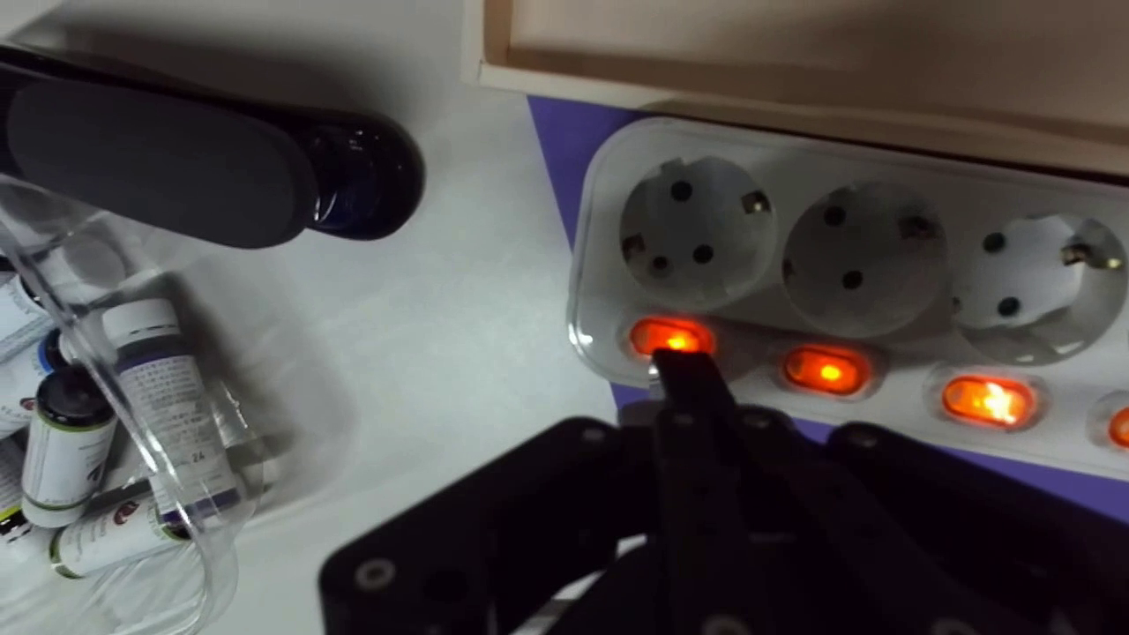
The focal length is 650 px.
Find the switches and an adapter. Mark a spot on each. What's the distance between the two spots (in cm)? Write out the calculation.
Switches: at (828, 370), depth ≈ 17.3 cm
Adapter: at (882, 257), depth ≈ 17.9 cm
Offset in the image plane ≈ 3.5 cm
Depth offset = 17.9 − 17.3 = 0.6 cm
Straight-line distance = √(offset in the image plane² + depth offset²) = √(3.5² + 0.6²) = 3.6 cm
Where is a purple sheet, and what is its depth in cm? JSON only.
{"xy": [564, 142], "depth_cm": 20.3}
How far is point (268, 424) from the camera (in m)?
0.251
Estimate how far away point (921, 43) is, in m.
0.178
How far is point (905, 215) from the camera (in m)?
0.171
